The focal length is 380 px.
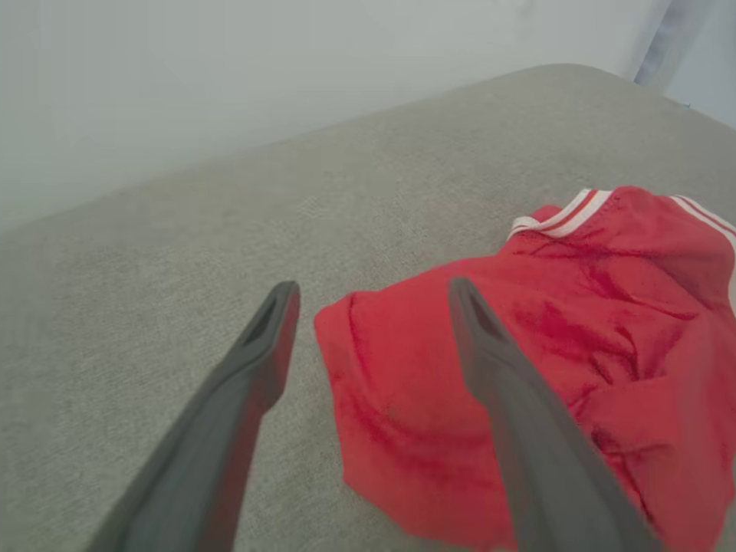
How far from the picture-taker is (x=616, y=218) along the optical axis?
8.35 inches

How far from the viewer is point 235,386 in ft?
0.241

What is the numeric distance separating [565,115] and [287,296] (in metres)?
0.439

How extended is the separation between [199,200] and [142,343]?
14.2 cm

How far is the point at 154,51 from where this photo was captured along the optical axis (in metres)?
0.418

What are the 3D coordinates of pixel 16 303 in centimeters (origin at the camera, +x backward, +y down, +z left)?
(-26.2, 1.9, 24.3)

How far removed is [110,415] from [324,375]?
0.116 meters

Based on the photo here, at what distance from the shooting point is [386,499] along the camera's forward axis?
0.545 feet

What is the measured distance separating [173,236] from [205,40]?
28.6 centimetres

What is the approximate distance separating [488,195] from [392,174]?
0.287 feet

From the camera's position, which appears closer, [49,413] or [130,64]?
[49,413]

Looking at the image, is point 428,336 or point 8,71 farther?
point 8,71

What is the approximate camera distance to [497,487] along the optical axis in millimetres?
154

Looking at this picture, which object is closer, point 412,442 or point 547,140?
point 412,442

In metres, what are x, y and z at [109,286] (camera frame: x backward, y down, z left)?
(-0.266, 0.007, 0.180)

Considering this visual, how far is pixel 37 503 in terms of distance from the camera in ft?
0.597

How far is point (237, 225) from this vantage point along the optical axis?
30.1 cm

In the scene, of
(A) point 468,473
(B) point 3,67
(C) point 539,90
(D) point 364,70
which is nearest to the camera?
(A) point 468,473

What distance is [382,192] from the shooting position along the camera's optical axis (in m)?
0.319

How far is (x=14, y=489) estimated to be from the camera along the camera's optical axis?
0.609ft

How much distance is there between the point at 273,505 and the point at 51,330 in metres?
0.186

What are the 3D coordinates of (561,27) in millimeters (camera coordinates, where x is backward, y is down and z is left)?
(-687, -494, -383)

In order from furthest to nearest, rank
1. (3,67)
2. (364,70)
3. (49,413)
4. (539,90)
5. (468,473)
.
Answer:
(364,70), (539,90), (3,67), (49,413), (468,473)
